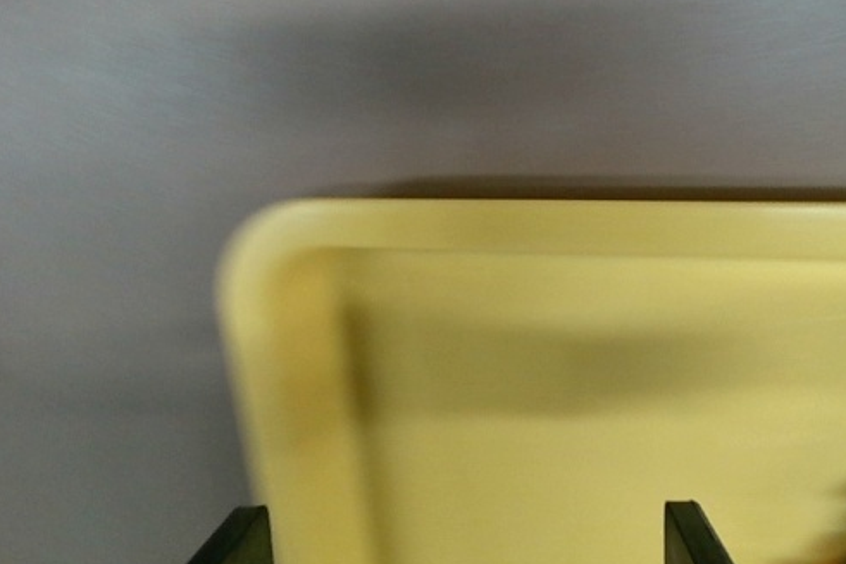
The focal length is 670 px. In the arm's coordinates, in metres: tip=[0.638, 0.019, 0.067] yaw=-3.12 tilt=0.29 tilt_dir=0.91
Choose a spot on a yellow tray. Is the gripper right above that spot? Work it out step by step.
Yellow tray: pixel (483, 385)
Where the gripper would land: (517, 375)
Error right in the image ≈ -0.012 m
Error up in the image ≈ -0.005 m
Image right, in the arm's axes = (cos(yaw), sin(yaw)) = (cos(-3.12), sin(-3.12)) = (-1.000, -0.022)
Image up, in the arm's axes = (-sin(yaw), cos(yaw)) = (0.022, -1.000)
Move = error right · image right + error up · image up = -0.012 · (-1.000, -0.022) + (-0.005) · (0.022, -1.000) = (0.012, 0.005) m
Target = tip + move = (0.638, 0.019) + (0.012, 0.005) = (0.650, 0.024) m
Distance to move = √(0.012² + 0.005²) = 0.013 m
Lined up (within 0.02 m)? 0.013 < 0.02, so yes
